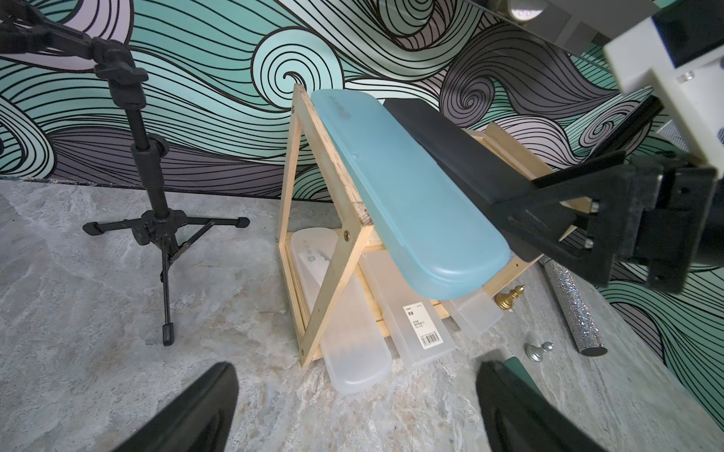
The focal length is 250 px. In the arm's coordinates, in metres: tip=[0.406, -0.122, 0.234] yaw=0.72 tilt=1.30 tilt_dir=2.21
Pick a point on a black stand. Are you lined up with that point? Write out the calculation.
Black stand: at (157, 227)
Where the gripper would land if lowered vertically: below the picture
Error right in the picture: about -0.187 m
Error up in the picture: about 0.171 m
Picture right, in the arm's axes = (cos(yaw), sin(yaw)) = (cos(0.72), sin(0.72)) = (0.752, 0.659)
Picture up, in the arm's axes = (-sin(yaw), cos(yaw)) = (-0.659, 0.752)
Move = error right * picture right + error up * picture up = -0.187 * (0.752, 0.659) + 0.171 * (-0.659, 0.752) = (-0.253, 0.005) m
New position = tip + move = (0.406, -0.122) + (-0.253, 0.005) = (0.153, -0.117) m
Length of the move = sqrt((-0.253)^2 + 0.005^2) = 0.253 m
Lined up (within 0.02 m)? 0.253 >= 0.02, so no
